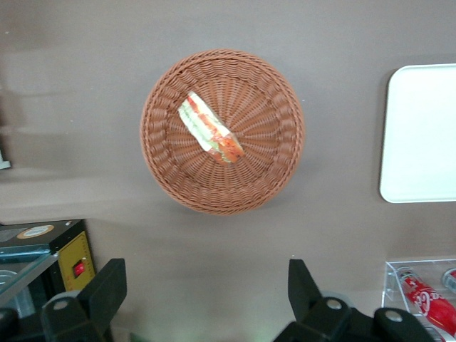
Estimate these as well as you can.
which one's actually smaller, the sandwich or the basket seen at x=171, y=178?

sandwich

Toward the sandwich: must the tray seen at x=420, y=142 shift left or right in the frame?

left

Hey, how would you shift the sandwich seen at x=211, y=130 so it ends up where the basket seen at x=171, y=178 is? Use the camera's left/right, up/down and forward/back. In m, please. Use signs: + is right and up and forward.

(-0.081, -0.079, 0.079)

